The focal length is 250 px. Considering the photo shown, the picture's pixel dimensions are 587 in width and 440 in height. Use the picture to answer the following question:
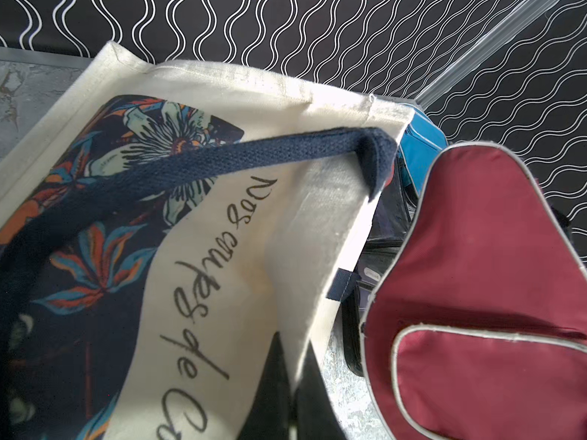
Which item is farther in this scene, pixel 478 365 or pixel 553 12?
pixel 553 12

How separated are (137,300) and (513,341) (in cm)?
26.7

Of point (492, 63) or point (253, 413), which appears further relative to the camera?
point (492, 63)

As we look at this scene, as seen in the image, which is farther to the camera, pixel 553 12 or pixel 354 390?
pixel 553 12

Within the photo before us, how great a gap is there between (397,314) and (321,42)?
46.2 cm

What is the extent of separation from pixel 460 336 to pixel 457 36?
668 millimetres

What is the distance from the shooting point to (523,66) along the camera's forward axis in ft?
1.878

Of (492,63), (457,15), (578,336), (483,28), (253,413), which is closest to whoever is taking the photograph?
(253,413)

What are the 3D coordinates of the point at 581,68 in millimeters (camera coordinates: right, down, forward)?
(596, -293, 499)

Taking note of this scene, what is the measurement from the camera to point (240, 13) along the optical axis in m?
0.366

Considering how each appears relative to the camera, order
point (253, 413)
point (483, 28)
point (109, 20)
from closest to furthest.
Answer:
point (253, 413) < point (109, 20) < point (483, 28)

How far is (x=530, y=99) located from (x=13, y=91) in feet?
3.061

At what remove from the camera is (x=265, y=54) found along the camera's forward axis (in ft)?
1.454

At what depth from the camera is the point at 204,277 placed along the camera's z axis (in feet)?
0.432

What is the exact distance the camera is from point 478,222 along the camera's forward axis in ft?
0.698

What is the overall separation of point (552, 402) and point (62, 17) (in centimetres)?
61.4

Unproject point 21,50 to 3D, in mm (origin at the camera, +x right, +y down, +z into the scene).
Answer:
(-332, -194, 299)

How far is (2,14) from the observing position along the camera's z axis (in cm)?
28.1

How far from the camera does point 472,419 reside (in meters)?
0.215

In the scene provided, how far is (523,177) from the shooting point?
205 mm

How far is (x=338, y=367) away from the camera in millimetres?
350

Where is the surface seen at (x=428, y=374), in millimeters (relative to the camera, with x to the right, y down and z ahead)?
(120, 129, 227)

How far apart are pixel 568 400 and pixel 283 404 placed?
25.5 centimetres
